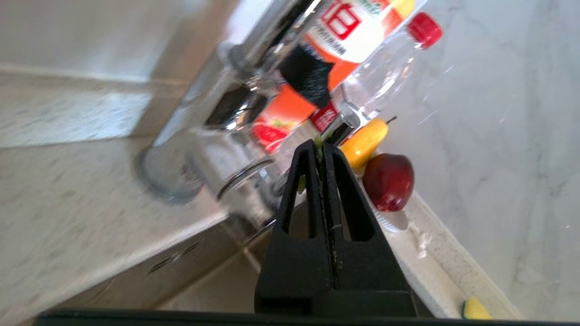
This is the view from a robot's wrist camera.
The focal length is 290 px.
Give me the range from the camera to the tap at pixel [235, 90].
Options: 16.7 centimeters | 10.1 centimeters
16.7 centimeters
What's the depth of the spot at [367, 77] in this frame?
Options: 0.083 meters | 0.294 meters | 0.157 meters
0.294 meters
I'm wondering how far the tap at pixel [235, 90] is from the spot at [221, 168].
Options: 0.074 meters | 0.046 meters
0.046 meters
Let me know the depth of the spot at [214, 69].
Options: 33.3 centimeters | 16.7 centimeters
16.7 centimeters
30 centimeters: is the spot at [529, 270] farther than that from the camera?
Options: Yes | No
Yes
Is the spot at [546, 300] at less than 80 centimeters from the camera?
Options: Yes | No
Yes
